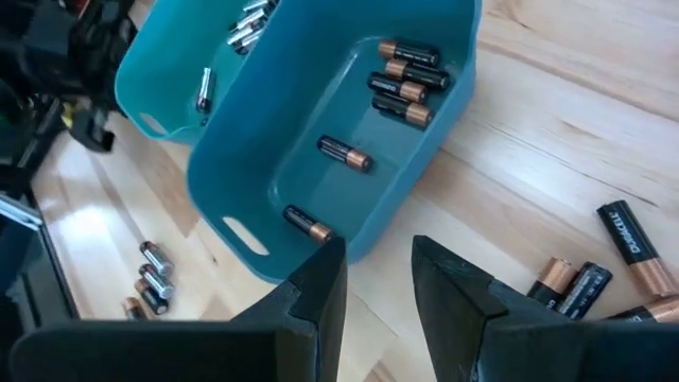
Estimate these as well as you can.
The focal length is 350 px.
In the unaltered camera image, is the dark Duracell battery at pixel [654, 280] to the left or right of the gripper?
Right
Which direction should a lid resting on the dark Duracell battery at pixel [654, 280] be shifted in the image to cover the copper-topped battery at pixel [337, 150] instead, left or right?
Left
Trimming the image upward from its lower edge, which of the dark Duracell battery at pixel [654, 280] or the copper-topped battery at pixel [337, 150] is the first to be trimmed off?
The dark Duracell battery
Under the rule 'ignore the dark Duracell battery at pixel [654, 280] unless it is the farther of it and the copper-topped battery at pixel [337, 150] from the lens', is the dark Duracell battery at pixel [654, 280] ignored?
Yes
